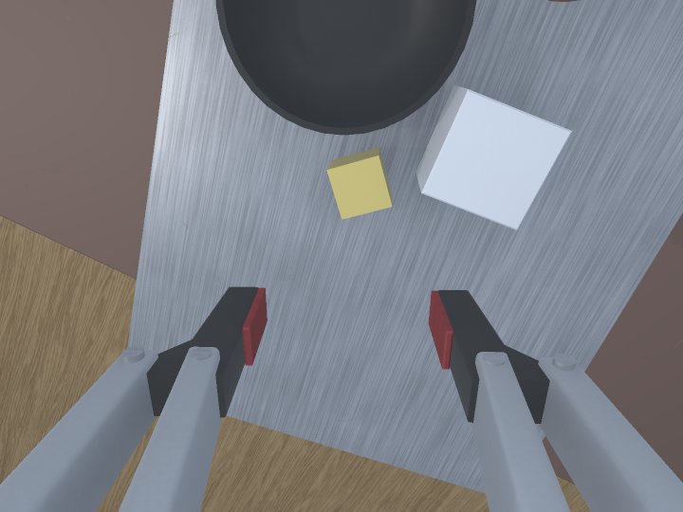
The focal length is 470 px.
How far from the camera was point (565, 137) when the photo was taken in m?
0.18

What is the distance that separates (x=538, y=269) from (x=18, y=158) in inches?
10.96

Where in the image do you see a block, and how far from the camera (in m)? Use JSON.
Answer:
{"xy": [359, 183], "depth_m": 0.210}

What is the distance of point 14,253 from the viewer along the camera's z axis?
1.20 metres

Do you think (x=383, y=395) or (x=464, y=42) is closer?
(x=464, y=42)

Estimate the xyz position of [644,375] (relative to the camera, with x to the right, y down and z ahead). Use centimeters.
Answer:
(16.9, 6.7, 26.0)

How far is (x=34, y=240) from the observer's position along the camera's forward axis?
117.7cm

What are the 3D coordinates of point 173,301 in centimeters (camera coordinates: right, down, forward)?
(-9.7, 2.7, 27.1)

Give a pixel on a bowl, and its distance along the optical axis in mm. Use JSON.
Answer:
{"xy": [345, 56], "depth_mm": 209}

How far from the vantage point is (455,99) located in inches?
7.61

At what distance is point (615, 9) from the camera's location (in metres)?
0.20

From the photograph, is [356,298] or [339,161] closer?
[339,161]

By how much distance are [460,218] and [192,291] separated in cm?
15.3

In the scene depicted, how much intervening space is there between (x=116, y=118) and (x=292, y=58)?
96 millimetres

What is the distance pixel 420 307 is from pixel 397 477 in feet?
4.16

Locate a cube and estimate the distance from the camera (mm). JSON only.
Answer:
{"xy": [489, 157], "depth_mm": 182}

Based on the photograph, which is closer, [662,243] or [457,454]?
[662,243]

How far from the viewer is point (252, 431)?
1345mm

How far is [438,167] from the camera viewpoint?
0.609 feet

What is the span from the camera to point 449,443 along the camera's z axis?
0.953 ft
